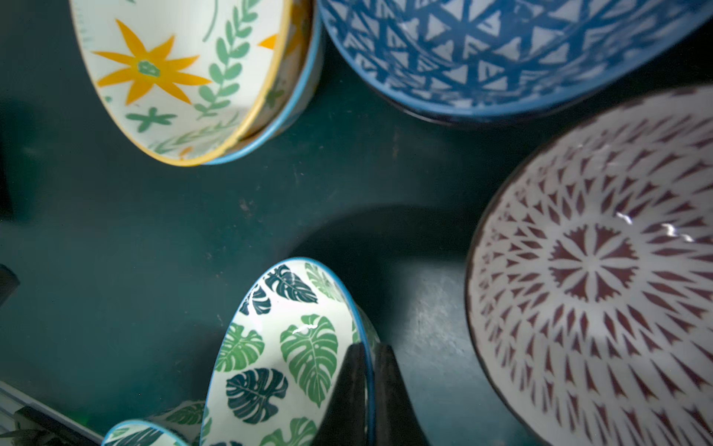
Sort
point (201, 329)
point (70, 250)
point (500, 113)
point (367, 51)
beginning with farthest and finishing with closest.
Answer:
point (70, 250), point (201, 329), point (367, 51), point (500, 113)

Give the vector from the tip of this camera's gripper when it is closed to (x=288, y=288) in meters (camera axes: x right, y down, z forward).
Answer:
(-0.042, -0.012, 0.053)

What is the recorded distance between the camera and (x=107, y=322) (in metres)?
0.25

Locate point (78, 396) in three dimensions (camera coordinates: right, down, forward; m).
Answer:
(-0.317, 0.186, 0.282)

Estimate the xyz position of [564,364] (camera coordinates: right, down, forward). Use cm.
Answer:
(8.4, 5.5, 10.2)

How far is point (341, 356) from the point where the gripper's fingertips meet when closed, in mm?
43

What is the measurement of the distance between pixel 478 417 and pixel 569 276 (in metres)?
0.10

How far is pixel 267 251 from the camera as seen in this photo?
0.18 metres

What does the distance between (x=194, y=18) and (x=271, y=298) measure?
0.16 m

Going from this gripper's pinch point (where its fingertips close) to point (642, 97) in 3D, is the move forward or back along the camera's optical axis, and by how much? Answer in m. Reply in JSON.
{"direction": "back", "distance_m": 0.022}

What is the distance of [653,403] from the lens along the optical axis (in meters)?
0.09

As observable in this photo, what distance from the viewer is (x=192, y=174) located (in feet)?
0.64

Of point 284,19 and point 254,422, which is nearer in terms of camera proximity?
point 284,19

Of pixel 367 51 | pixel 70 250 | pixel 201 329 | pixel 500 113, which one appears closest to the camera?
pixel 500 113

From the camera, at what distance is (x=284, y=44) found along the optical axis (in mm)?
84

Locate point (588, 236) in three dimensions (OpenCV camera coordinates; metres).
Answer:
(0.100, 0.007, 0.109)

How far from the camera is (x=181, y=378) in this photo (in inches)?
8.90

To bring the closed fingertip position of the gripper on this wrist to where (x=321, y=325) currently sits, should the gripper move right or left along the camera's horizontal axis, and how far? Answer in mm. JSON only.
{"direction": "left", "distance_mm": 22}

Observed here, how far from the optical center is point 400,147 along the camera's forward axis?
0.479 ft

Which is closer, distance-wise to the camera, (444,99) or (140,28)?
(444,99)

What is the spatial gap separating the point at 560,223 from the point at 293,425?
0.16 m

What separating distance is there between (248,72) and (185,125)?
1.75 inches

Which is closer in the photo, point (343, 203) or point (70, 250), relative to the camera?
point (343, 203)

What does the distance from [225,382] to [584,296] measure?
19.1cm

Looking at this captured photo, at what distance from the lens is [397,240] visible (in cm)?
15.3

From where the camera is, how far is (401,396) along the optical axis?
67 millimetres

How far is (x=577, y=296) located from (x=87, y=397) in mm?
459
